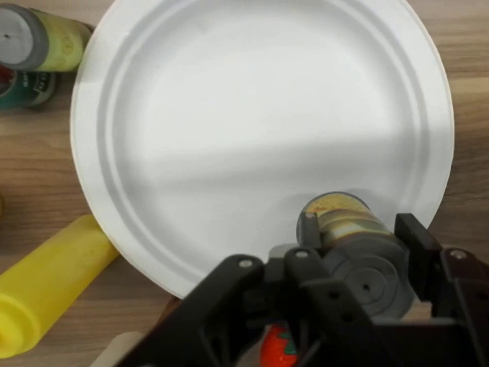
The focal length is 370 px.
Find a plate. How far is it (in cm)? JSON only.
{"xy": [258, 103], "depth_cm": 22.2}
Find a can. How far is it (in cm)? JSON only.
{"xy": [36, 41], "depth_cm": 16.8}
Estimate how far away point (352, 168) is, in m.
0.23
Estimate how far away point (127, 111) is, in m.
0.22
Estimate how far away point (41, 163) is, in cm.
24.0
